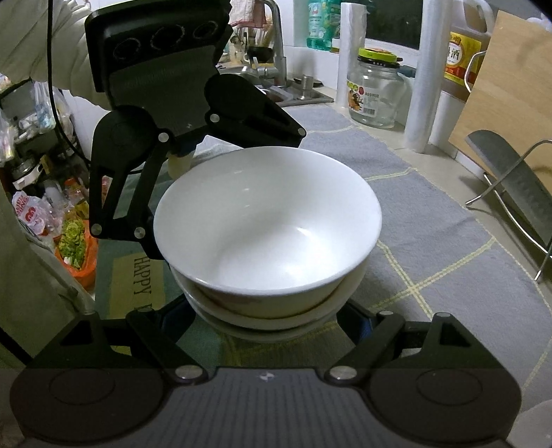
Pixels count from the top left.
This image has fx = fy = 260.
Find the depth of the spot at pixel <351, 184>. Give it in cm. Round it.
13
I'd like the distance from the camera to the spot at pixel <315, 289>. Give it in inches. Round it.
3
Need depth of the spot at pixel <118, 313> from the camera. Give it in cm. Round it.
17
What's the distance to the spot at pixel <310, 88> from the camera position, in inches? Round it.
22
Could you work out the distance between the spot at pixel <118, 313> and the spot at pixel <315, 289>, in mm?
178
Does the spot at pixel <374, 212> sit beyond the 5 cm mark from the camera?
yes
